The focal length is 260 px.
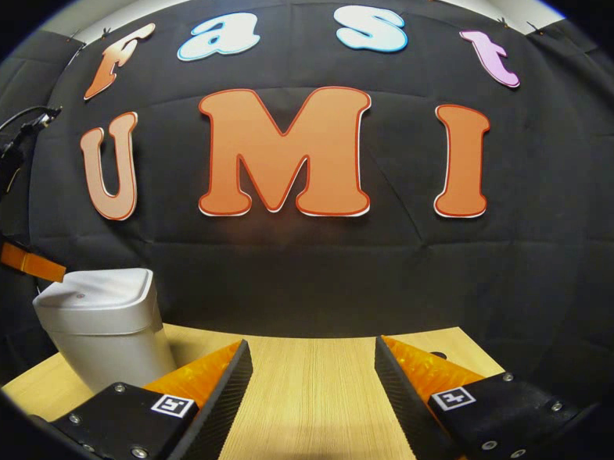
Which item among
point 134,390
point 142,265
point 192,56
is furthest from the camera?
point 142,265

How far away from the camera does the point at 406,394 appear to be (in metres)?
0.085

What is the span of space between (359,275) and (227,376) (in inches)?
20.68

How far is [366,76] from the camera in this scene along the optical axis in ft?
1.506

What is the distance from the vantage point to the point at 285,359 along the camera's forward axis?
542 millimetres

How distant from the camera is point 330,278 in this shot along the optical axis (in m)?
0.600

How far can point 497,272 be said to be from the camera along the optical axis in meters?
0.614

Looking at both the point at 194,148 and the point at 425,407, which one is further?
the point at 194,148

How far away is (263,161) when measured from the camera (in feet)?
1.685

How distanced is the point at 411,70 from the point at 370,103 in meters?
0.162

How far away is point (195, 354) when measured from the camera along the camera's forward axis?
52.9cm

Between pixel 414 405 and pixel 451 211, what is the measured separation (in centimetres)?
58.8

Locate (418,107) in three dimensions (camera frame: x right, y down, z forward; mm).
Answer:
(259, -322, 480)

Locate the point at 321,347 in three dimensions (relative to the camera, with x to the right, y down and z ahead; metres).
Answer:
(0.038, 0.350, 0.597)

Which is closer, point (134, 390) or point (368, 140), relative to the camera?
point (134, 390)

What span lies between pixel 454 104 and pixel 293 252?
0.579 metres

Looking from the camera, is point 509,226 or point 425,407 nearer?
point 425,407

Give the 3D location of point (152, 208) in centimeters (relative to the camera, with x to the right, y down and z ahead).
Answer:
(-37.2, -5.9, 52.7)

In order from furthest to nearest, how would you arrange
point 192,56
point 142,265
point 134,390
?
point 142,265 > point 192,56 > point 134,390

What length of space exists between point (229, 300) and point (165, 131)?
19.86 inches

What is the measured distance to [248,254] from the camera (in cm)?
57.8

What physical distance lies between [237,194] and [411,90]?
48.9cm

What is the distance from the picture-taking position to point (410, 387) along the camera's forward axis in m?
0.087
